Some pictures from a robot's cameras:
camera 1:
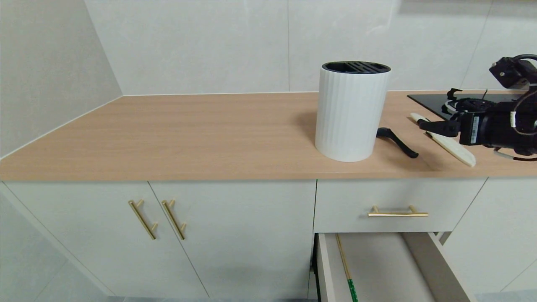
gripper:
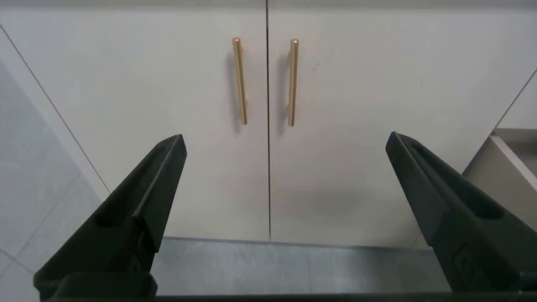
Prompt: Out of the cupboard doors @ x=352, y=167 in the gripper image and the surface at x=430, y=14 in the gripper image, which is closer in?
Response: surface at x=430, y=14 in the gripper image

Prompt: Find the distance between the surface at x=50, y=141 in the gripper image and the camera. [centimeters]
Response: 53

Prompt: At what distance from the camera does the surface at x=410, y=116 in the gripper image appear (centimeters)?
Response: 44

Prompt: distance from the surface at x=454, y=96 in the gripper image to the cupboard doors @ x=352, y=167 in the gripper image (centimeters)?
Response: 20

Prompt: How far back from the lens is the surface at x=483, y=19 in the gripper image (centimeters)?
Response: 34

